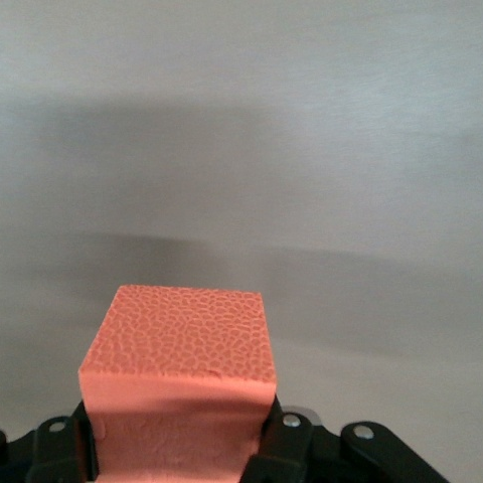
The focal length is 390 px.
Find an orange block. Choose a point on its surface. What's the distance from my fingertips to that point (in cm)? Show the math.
Where the fingertips would meet: pixel (184, 384), depth ≈ 16.4 cm
Orange block: pixel (179, 377), depth ≈ 11.2 cm
Forward = object depth − fingertip depth = 11.2 − 16.4 = -5.2 cm
Right of the fingertips ≈ 0.2 cm
Down from the fingertips ≈ -2.1 cm
Total distance = √(forward² + right² + down²) = √((-5.2)² + 0.2² + (-2.1)²) = 5.6 cm
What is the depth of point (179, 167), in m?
0.241
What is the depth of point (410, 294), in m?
0.248
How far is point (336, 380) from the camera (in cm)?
27.2
